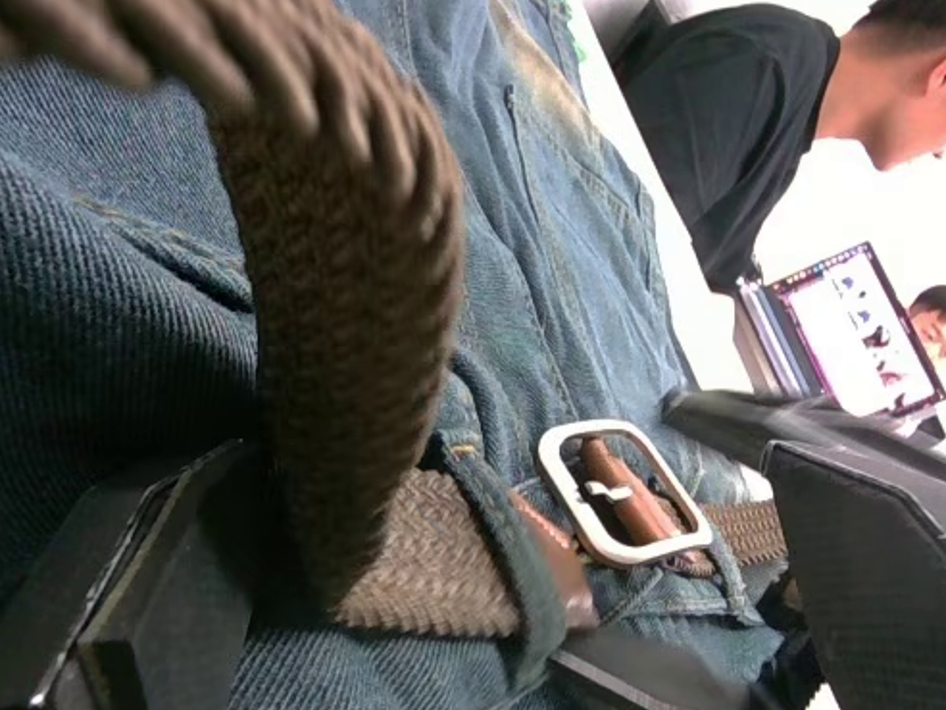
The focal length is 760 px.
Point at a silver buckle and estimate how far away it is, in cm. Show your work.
Position in the image: (598, 543)
Edges: (581, 422), (660, 559)
Span in the image = √((660 − 581)² + (559 − 422)²) = 158 px
Real span ≈ 3.9 cm
Depth = focal length × real span ÷ span in the image = 760 × 3.9 ÷ 158 = 18.8 cm
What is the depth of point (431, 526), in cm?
12.1
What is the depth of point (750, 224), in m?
0.932
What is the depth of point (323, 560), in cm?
9.6
